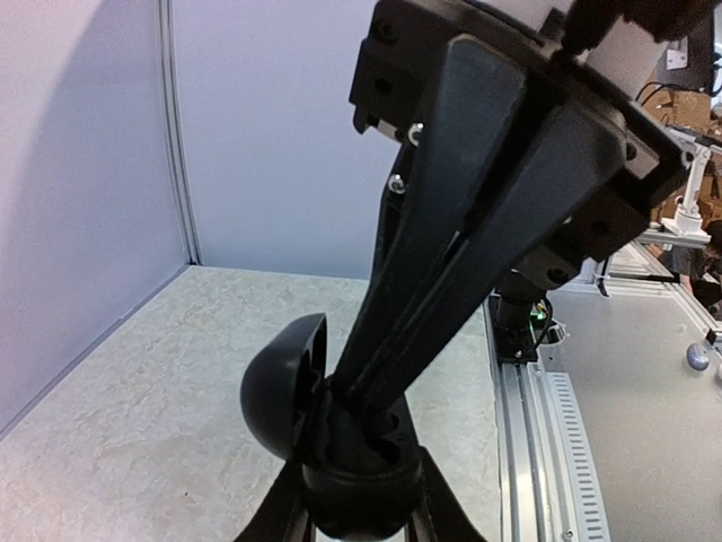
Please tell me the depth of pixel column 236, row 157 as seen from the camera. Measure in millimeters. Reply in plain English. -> From the viewpoint of this photo, pixel column 236, row 157 is 843 millimeters away.
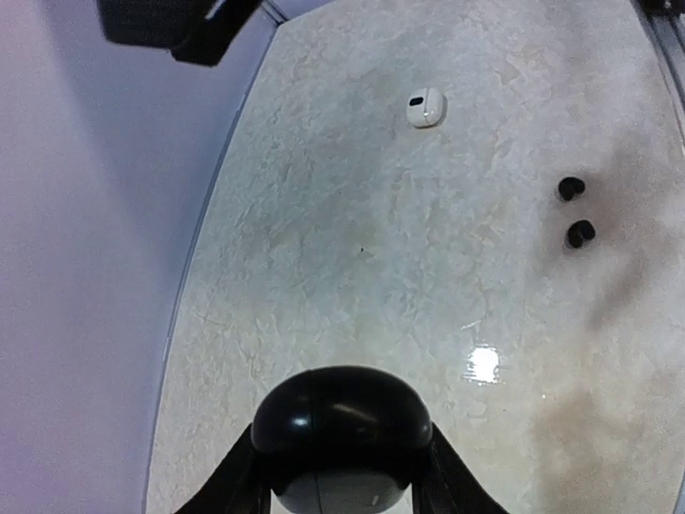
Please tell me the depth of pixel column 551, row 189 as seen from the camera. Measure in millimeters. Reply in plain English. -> From the viewpoint of this photo, pixel column 551, row 189 is 309 millimeters away.
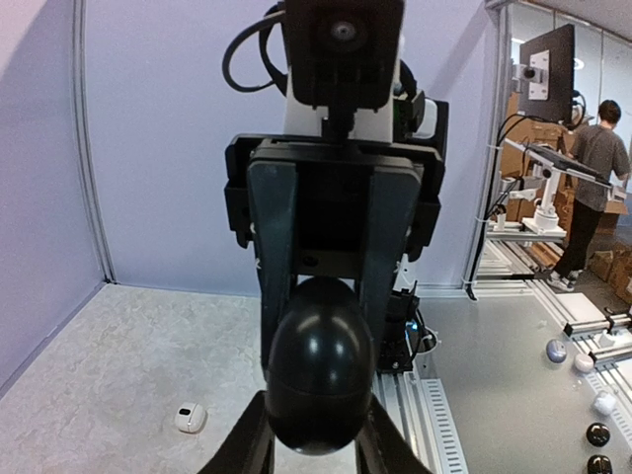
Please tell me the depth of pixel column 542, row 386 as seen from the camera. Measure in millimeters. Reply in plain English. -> From the viewpoint of this photo, pixel column 542, row 386 is 500 millimeters away.
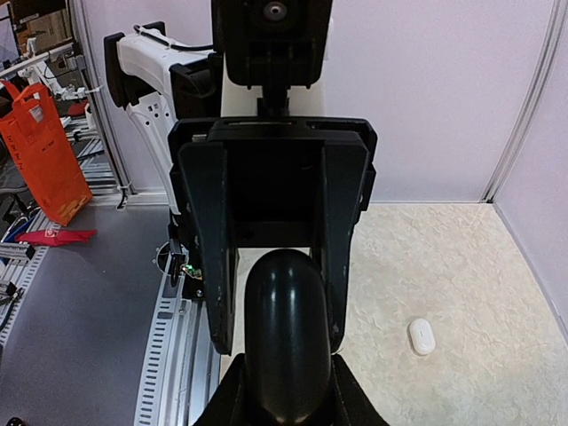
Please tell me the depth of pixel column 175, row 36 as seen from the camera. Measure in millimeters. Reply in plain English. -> From the viewpoint of this photo, pixel column 175, row 36 is 482 millimeters away.
